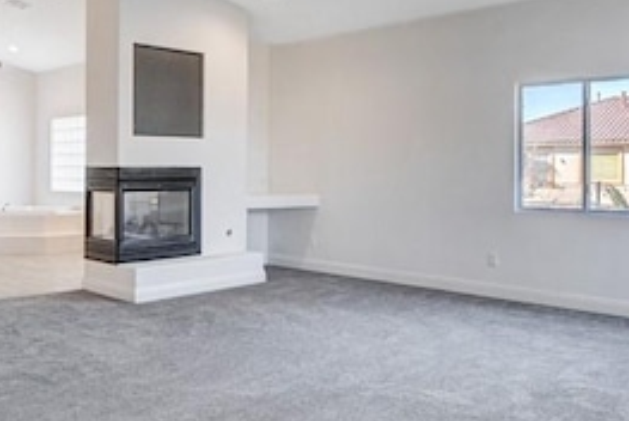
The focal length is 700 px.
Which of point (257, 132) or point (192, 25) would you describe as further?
point (257, 132)

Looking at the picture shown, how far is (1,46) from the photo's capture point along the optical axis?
10.7 m

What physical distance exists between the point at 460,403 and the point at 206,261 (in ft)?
11.6

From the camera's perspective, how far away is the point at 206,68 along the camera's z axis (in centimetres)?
693

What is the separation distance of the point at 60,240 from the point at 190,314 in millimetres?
4729

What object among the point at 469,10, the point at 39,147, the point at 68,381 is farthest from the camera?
the point at 39,147

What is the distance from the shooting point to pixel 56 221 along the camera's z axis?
31.8 ft

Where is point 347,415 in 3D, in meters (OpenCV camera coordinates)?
(0.15, 1.00, 3.57)

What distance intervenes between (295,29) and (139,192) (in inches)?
111

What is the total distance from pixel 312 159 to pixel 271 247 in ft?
4.19

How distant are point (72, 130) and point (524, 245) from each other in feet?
26.5

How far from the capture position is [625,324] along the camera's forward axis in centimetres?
574

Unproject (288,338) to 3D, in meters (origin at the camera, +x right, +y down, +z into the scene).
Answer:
(-0.21, 0.90, 5.04)

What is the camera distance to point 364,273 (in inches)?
307

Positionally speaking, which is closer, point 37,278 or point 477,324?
point 477,324

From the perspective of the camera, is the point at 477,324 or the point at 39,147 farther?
the point at 39,147

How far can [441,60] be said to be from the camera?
7035 millimetres

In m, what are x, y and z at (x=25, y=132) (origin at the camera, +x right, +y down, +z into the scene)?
(-5.26, -1.42, 12.10)

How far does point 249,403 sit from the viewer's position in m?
3.69

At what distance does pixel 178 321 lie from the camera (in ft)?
17.9

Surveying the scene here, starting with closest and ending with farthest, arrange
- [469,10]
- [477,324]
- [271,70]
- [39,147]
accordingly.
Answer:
[477,324] < [469,10] < [271,70] < [39,147]

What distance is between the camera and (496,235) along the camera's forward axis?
677cm

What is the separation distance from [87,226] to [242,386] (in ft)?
11.3
